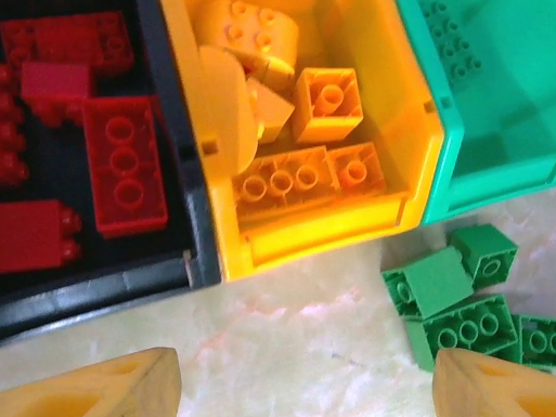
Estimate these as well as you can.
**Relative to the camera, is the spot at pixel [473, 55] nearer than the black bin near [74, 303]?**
no

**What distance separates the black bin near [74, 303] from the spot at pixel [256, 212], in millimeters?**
Roughly 100 mm.

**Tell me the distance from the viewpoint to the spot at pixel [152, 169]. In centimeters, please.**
Depth: 21.4 cm.

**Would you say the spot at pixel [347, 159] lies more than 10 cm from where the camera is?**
yes

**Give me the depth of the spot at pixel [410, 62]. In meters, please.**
About 0.218 m from the camera.

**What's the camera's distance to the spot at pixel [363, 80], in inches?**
10.1 in.

